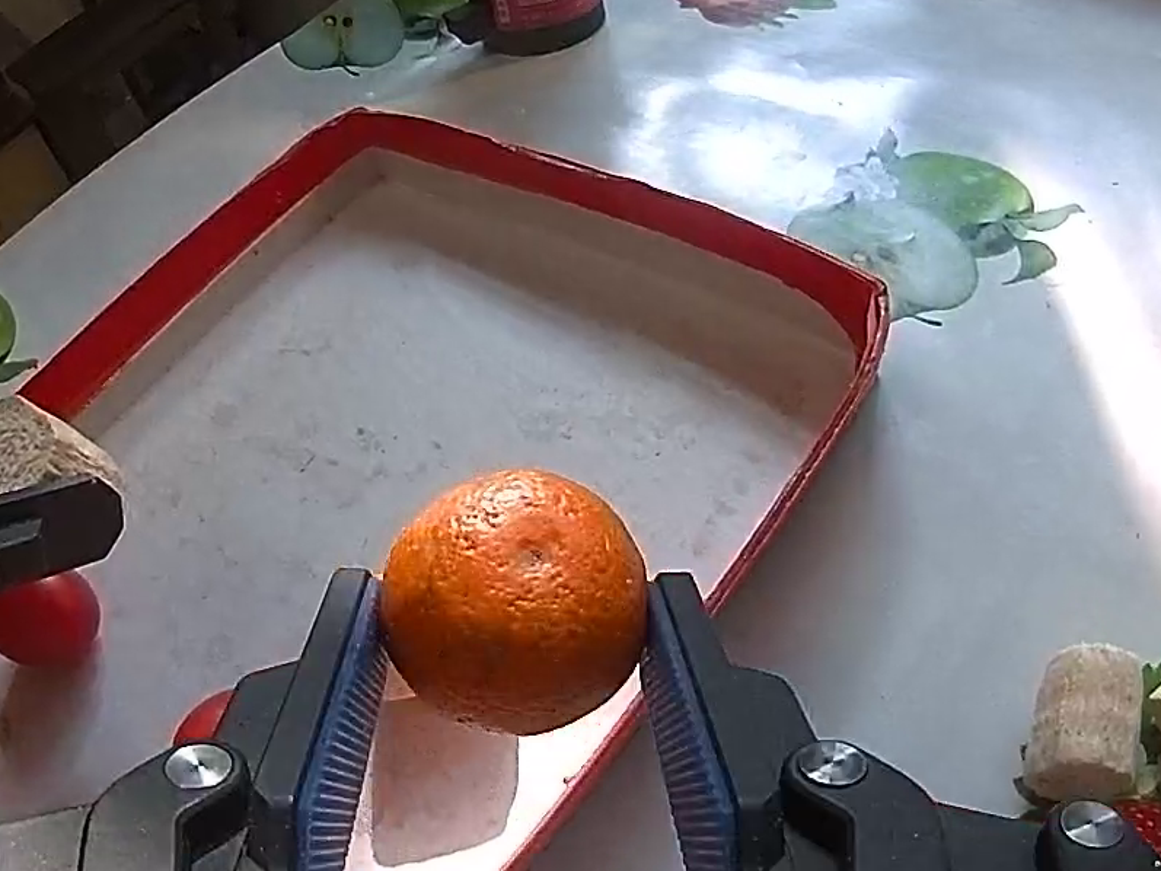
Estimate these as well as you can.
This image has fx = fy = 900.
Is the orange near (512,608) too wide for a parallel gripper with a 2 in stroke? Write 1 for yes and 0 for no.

0

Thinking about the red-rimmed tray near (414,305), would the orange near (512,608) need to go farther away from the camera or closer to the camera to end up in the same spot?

farther

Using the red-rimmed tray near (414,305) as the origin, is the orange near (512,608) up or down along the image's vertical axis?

down

